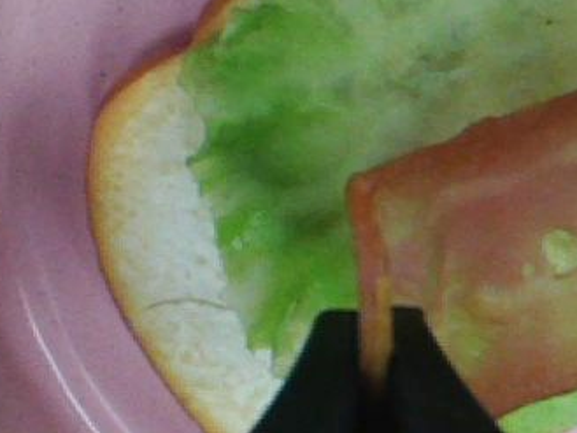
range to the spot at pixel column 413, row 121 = 14 centimetres
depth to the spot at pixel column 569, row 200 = 13 centimetres
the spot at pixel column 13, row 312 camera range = 16 centimetres
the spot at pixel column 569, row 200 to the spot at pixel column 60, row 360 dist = 10 centimetres
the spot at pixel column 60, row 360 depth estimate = 17 centimetres
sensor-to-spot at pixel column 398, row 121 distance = 14 centimetres
